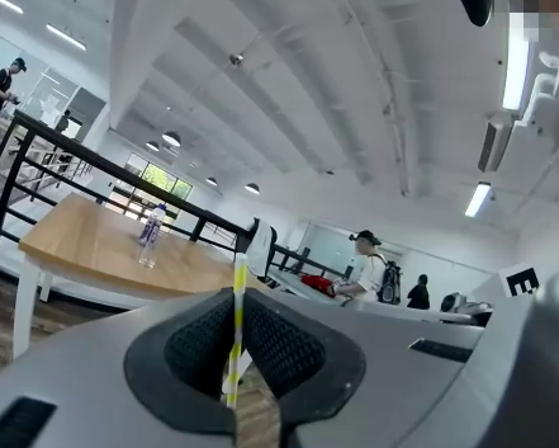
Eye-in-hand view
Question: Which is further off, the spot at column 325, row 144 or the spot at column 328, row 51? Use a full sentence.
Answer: Between the spot at column 325, row 144 and the spot at column 328, row 51, the one lying at greater depth is the spot at column 325, row 144.

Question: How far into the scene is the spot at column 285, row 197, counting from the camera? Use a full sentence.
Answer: The distance from the camera to the spot at column 285, row 197 is 6.76 meters.

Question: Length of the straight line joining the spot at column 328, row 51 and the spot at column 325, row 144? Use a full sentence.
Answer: Going straight from the spot at column 328, row 51 to the spot at column 325, row 144 covers 2.63 meters.

